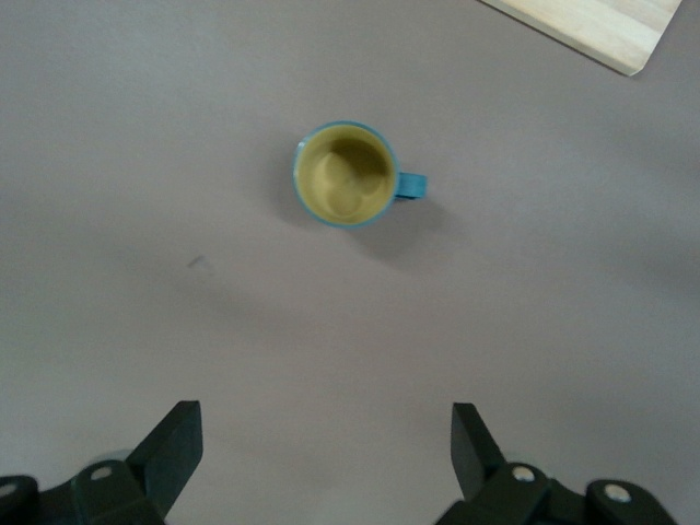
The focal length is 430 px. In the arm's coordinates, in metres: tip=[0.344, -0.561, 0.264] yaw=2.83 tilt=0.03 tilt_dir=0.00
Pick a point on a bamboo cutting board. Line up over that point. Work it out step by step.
Bamboo cutting board: pixel (618, 33)
Where the gripper would land: (350, 301)
Offset right in the image ≈ 0.251 m
Offset up in the image ≈ 0.249 m
Image right, in the arm's axes = (cos(yaw), sin(yaw)) = (cos(2.83), sin(2.83)) = (-0.952, 0.307)
Image up, in the arm's axes = (-sin(yaw), cos(yaw)) = (-0.307, -0.952)
Move = offset right × image right + offset up × image up = 0.251 × (-0.952, 0.307) + 0.249 × (-0.307, -0.952) = (-0.315, -0.160) m
Goal = tip + move = (0.344, -0.561) + (-0.315, -0.160) = (0.029, -0.721) m
Distance to move = √((-0.315)² + (-0.160)²) = 0.353 m
Lined up before moving (within 0.02 m)? 0.353 ≥ 0.02, so no
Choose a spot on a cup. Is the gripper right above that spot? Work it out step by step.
Cup: pixel (348, 179)
Where the gripper would land: (350, 301)
Offset right in the image ≈ 0.002 m
Offset up in the image ≈ 0.116 m
Image right, in the arm's axes = (cos(yaw), sin(yaw)) = (cos(2.83), sin(2.83)) = (-0.952, 0.307)
Image up, in the arm's axes = (-sin(yaw), cos(yaw)) = (-0.307, -0.952)
Move = offset right × image right + offset up × image up = 0.002 × (-0.952, 0.307) + 0.116 × (-0.307, -0.952) = (-0.038, -0.110) m
Goal = tip + move = (0.344, -0.561) + (-0.038, -0.110) = (0.306, -0.671) m
Distance to move = √((-0.038)² + (-0.110)²) = 0.116 m
Lined up (within 0.02 m)? 0.116 ≥ 0.02, so no
